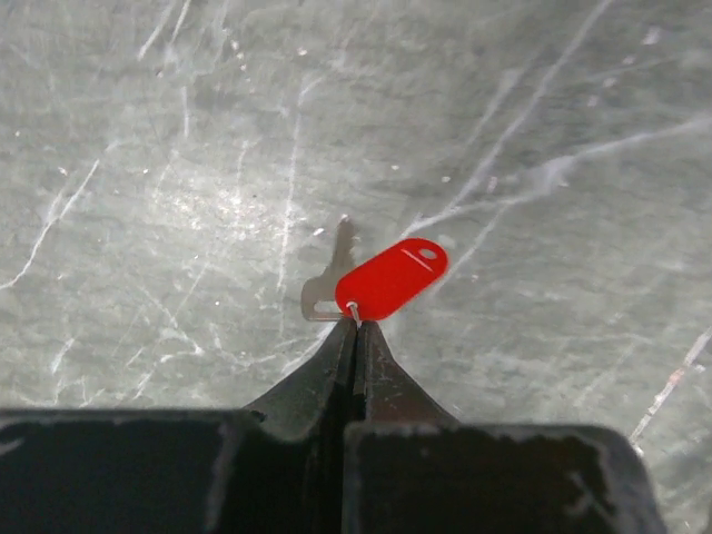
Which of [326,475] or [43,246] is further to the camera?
[43,246]

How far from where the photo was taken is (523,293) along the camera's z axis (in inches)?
9.03

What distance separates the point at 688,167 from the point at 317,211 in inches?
6.45

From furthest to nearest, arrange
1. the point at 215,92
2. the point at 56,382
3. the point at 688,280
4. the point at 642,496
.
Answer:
the point at 56,382 → the point at 688,280 → the point at 215,92 → the point at 642,496

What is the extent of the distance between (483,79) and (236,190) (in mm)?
116

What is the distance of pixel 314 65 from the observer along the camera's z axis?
194 millimetres

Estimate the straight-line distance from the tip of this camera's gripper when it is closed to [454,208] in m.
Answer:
0.090

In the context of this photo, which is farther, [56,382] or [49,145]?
[56,382]

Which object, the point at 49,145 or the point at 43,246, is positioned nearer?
the point at 49,145

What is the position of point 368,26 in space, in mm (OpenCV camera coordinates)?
(5, -94, 187)

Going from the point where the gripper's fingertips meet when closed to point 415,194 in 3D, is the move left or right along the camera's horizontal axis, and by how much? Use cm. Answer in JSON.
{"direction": "right", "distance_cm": 2.5}

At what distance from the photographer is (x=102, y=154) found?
0.704 ft

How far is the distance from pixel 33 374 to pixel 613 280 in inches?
12.04

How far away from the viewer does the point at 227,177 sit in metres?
0.215

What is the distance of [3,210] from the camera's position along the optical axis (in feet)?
0.749

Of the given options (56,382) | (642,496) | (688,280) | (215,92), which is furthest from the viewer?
(56,382)

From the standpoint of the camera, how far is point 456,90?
19.5cm

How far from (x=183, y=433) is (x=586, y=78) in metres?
0.207

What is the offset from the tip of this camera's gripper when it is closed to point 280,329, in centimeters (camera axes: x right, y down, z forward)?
(-3.9, 1.3, 9.6)

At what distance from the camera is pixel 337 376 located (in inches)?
3.79

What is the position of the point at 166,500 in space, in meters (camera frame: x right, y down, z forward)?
(-0.012, 0.015, 0.031)

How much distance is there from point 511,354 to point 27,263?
0.800 feet

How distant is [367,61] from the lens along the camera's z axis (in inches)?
7.58

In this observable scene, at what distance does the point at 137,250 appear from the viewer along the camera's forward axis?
0.763 feet

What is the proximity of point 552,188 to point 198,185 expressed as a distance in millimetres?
157

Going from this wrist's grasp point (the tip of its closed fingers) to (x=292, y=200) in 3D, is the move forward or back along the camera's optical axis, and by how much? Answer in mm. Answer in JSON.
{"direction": "forward", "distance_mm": 69}

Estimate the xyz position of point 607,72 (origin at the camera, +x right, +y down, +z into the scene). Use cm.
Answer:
(10.2, -7.8, 18.8)
